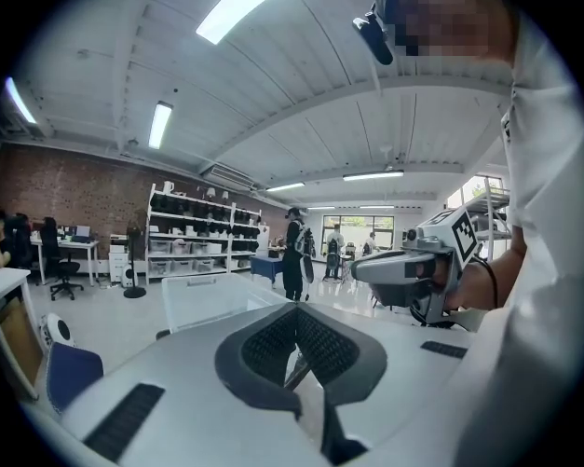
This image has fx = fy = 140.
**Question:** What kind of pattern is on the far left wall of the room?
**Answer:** Brick pattern

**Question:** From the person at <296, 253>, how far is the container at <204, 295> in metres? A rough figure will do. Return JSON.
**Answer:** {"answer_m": 1.5}

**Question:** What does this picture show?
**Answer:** A fisheye view from a gripper shows a bright workshop with white shelves, desks, a few people in the background, and someone's arm with a grey handheld device on the right.

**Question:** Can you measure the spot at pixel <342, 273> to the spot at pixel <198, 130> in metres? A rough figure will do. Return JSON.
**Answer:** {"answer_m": 4.7}

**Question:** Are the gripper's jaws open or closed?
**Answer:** Closed or nearly closed, tips together

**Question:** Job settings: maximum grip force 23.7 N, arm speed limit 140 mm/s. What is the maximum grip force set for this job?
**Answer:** The maximum grip force is 23.7 N.

